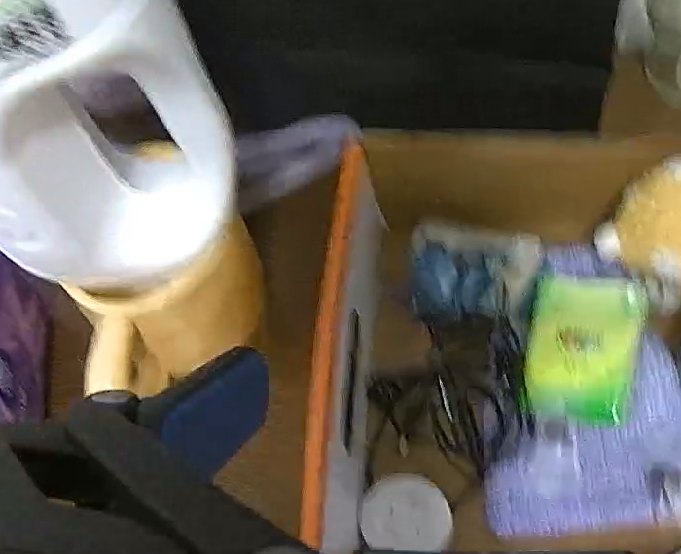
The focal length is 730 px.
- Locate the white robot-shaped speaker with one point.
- I can't tell, because I don't see any white robot-shaped speaker.
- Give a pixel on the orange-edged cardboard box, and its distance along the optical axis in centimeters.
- (332, 331), 30 centimeters
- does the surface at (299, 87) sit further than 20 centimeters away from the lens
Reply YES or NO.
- YES
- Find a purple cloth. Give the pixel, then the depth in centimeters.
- (591, 467), 30 centimeters
